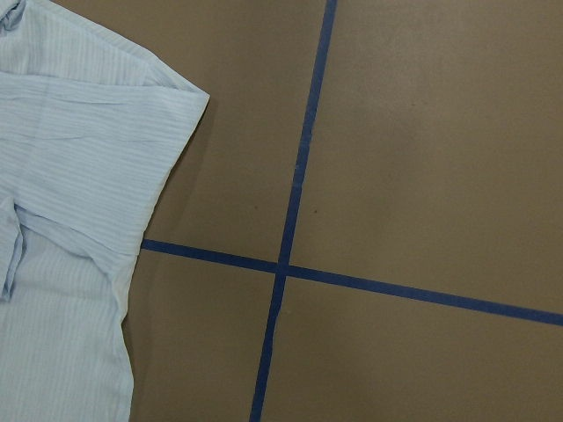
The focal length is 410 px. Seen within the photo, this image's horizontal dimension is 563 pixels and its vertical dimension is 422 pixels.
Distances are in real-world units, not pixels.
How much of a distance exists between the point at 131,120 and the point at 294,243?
191mm

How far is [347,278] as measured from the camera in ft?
1.199

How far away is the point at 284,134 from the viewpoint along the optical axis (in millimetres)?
376

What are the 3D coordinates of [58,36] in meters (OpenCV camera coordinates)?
(-0.219, -0.170, 0.397)

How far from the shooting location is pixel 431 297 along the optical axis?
35.9 centimetres

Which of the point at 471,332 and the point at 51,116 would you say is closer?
the point at 471,332

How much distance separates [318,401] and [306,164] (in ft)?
0.698

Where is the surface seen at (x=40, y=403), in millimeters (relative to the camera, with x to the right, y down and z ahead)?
(-228, 183, 381)

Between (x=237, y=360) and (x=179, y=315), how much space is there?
0.068 meters

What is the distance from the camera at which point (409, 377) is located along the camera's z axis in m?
0.358

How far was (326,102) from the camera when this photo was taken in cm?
37.4

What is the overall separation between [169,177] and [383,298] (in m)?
0.226

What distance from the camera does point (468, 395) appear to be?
35.3 centimetres

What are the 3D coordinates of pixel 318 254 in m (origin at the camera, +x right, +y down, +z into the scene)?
(0.033, 0.041, 0.369)

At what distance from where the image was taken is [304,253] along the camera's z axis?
0.370 m

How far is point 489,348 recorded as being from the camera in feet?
1.160

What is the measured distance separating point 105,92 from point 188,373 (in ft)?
0.903

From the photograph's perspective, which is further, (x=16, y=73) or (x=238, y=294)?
(x=16, y=73)

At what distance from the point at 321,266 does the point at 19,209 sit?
29.2 centimetres

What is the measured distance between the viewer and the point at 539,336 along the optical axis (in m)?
0.351

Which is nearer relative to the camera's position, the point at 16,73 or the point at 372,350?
the point at 372,350
